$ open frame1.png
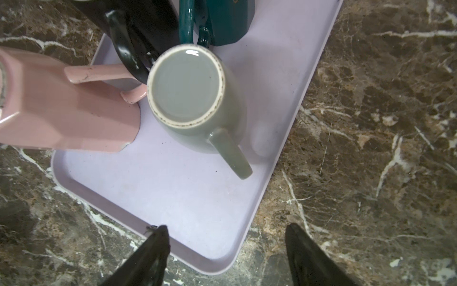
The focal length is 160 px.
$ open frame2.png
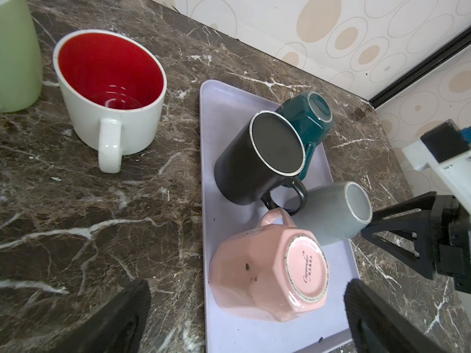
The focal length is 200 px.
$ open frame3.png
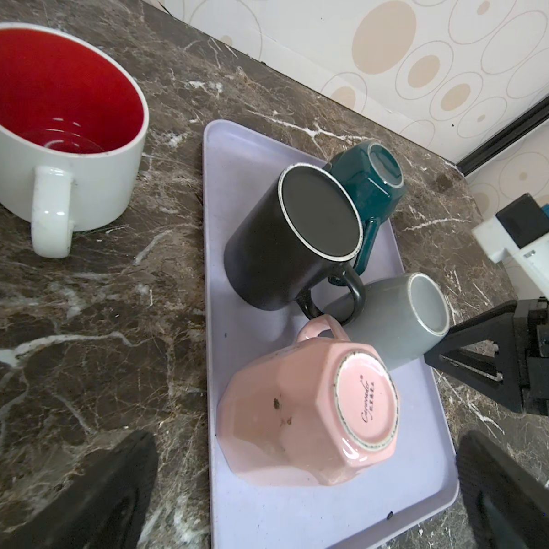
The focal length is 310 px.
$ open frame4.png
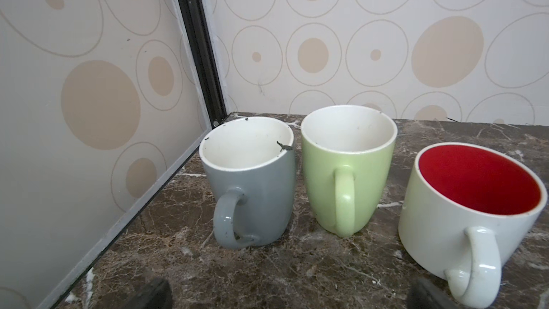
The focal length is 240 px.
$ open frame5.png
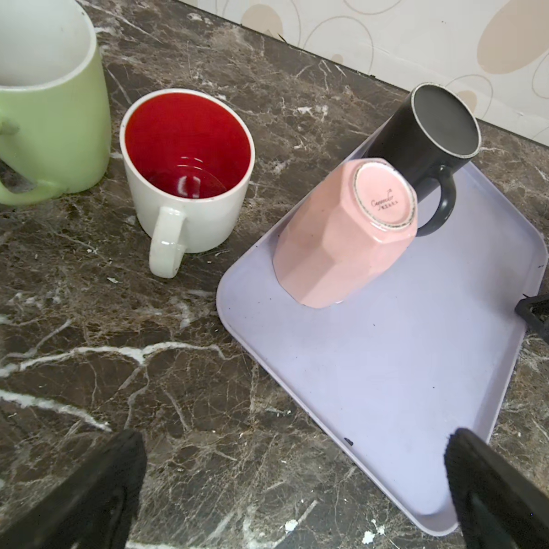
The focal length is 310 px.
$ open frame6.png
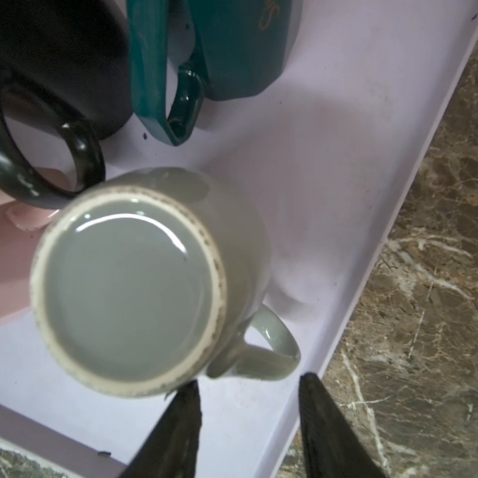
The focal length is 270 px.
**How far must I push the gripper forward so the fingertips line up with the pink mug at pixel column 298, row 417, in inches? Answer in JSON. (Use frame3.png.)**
{"estimate_in": 1.9}

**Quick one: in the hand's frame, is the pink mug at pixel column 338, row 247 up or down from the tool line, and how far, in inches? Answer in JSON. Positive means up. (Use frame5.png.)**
{"up_in": 0.5}

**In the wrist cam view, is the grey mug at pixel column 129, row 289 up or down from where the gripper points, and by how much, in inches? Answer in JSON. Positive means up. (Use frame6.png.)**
{"up_in": 1.8}

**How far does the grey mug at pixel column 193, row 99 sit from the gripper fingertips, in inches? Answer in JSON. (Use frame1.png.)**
{"estimate_in": 3.1}

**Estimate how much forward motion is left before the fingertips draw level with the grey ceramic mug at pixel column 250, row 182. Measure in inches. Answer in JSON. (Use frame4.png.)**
{"estimate_in": 3.6}

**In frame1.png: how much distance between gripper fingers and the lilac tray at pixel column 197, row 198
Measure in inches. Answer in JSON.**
{"estimate_in": 4.4}

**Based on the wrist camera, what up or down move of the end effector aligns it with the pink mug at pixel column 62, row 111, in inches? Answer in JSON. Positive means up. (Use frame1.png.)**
{"up_in": 2.0}

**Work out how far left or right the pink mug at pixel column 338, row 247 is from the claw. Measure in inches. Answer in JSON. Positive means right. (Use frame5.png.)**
{"right_in": 1.2}

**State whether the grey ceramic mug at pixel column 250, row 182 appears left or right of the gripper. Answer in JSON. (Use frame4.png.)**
{"estimate": "left"}

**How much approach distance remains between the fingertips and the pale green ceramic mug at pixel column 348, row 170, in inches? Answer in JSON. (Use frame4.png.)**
{"estimate_in": 3.7}

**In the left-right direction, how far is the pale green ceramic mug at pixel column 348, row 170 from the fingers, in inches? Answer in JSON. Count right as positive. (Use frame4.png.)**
{"right_in": 1.8}

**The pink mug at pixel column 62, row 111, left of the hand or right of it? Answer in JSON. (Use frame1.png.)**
{"estimate": "left"}

